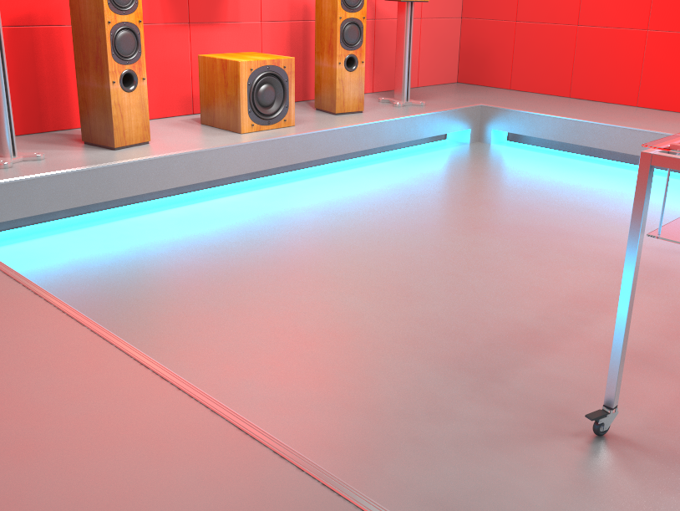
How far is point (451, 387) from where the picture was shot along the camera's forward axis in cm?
193

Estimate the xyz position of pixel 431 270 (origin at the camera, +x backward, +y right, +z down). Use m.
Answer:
(-2.70, 0.33, 0.05)

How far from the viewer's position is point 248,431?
1.29 m

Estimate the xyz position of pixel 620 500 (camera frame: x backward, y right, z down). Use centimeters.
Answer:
(-151, 57, 50)

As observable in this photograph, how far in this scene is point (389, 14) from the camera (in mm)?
5125

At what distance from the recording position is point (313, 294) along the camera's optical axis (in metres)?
2.48

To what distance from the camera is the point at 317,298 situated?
8.02 feet

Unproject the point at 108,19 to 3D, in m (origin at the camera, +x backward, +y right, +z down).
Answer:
(-3.13, -0.98, -0.99)

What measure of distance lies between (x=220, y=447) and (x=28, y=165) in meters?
2.18

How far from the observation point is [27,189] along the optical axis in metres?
2.86

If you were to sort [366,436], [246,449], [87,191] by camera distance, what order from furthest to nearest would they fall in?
1. [87,191]
2. [366,436]
3. [246,449]

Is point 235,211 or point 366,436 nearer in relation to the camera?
point 366,436

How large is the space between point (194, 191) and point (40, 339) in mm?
2075

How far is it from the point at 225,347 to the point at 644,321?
1.30m

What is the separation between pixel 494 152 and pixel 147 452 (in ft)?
12.3

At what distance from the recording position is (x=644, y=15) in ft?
15.4

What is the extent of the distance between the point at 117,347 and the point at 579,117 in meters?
3.59

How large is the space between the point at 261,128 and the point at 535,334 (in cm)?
206

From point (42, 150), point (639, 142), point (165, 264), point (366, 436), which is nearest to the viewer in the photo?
point (366, 436)

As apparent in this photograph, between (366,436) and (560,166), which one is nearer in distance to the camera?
(366,436)

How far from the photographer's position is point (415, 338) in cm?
219

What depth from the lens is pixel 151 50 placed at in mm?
3928

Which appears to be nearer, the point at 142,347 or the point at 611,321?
the point at 142,347
